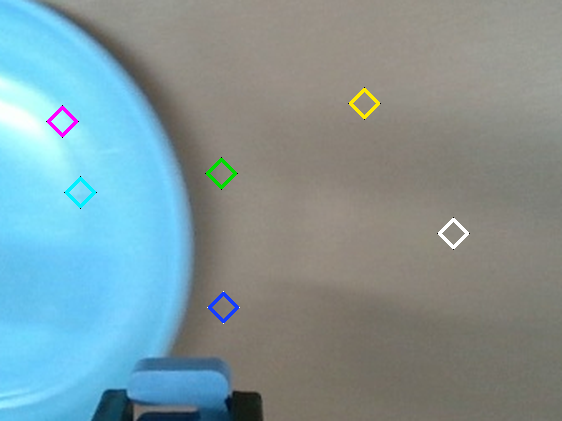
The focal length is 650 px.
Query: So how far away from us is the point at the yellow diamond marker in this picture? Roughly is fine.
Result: 254 millimeters
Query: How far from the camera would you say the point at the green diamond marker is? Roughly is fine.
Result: 258 millimeters
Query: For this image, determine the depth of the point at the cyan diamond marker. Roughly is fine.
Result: 253 millimeters
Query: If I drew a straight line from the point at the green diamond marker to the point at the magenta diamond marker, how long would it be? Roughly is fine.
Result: 66 millimeters
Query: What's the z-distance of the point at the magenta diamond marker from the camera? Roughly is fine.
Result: 247 millimeters
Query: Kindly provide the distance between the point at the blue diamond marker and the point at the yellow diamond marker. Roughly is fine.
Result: 101 millimeters
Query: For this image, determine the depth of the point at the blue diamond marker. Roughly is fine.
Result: 269 millimeters
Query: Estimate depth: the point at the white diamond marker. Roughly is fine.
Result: 266 millimeters
